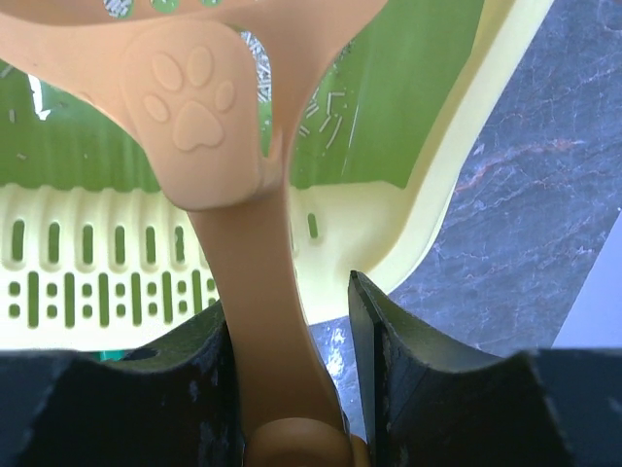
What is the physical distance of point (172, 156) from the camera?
0.228ft

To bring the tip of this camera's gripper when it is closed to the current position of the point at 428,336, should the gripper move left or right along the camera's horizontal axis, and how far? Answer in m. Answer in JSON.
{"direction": "right", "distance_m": 0.029}

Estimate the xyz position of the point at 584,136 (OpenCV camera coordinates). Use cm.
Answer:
(22.5, -7.9, 30.7)

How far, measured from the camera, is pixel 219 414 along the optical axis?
7.6 cm

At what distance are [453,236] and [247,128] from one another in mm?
281

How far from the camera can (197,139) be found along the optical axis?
6.8cm

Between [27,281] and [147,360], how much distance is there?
11.3 cm

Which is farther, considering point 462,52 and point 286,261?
point 462,52

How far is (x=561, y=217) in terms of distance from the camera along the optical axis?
13.37 inches

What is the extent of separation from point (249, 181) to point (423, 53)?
0.535 feet

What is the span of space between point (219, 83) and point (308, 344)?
6.2 centimetres

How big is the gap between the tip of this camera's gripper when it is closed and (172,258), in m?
0.059

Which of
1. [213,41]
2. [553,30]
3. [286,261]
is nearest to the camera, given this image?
[213,41]

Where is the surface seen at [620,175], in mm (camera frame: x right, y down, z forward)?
(279, -52, 337)

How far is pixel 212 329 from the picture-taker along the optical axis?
91mm

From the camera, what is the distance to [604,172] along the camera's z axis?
13.02 inches

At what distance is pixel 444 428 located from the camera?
56mm

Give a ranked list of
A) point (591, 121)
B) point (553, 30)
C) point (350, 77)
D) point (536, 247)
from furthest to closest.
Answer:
point (536, 247) → point (591, 121) → point (553, 30) → point (350, 77)

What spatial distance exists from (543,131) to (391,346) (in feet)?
0.955

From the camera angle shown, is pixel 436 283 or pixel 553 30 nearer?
pixel 553 30

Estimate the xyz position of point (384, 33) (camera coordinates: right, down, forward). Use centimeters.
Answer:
(4.4, -11.7, 22.0)

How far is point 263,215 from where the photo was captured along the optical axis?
0.081 metres

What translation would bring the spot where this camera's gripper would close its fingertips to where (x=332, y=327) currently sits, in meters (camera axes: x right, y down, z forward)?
(0.022, 0.061, 0.174)

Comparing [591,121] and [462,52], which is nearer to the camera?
[462,52]

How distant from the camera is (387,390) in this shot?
7.8cm

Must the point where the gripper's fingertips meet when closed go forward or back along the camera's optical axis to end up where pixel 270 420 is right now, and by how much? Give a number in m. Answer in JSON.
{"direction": "back", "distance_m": 0.052}

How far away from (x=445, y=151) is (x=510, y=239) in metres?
0.225
